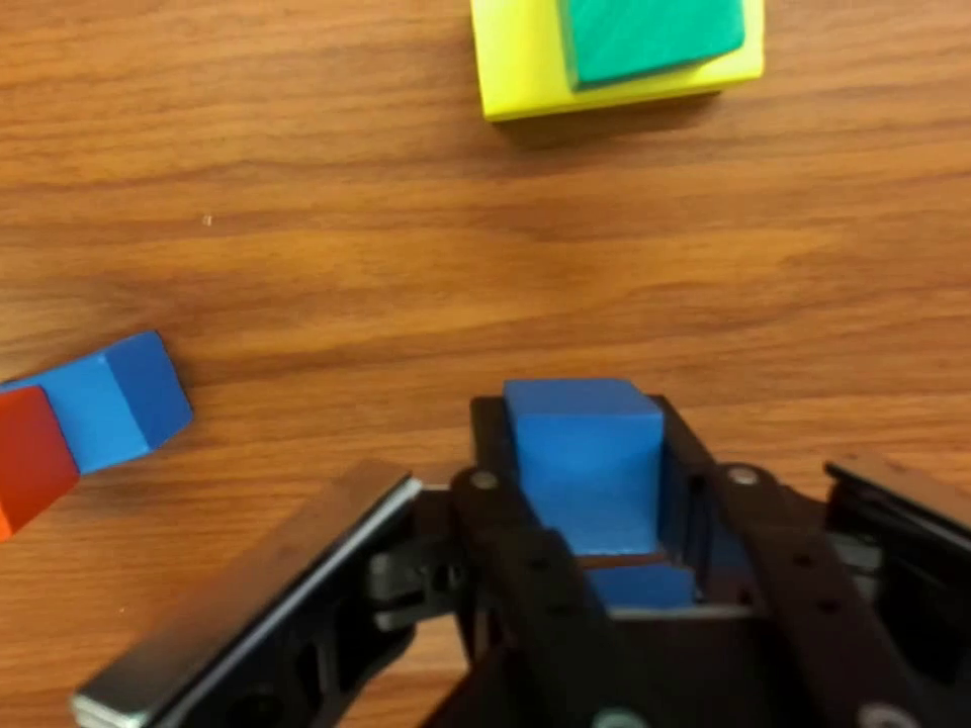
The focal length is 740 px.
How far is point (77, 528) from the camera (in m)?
0.241
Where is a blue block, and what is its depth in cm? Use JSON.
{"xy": [586, 421], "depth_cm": 14.9}
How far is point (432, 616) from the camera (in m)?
0.123
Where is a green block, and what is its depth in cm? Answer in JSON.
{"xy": [630, 38], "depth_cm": 13.5}
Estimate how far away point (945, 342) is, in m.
0.199
